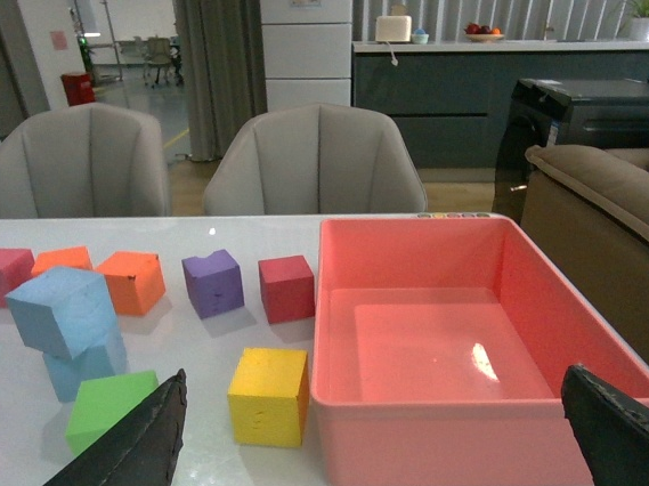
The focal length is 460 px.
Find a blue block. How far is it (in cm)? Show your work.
Location: (63, 313)
Edge pixels: (21, 334), (107, 291)
Span in pixels = √((107 - 21)² + (334 - 291)²) = 96 px
True span ≈ 8.6 cm
Distance from the camera = focal length · true span / span in pixels = 460 · 8.6 / 96 = 41.2 cm
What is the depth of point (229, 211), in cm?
97.5
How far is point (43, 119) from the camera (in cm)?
105.5
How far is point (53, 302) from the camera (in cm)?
39.6
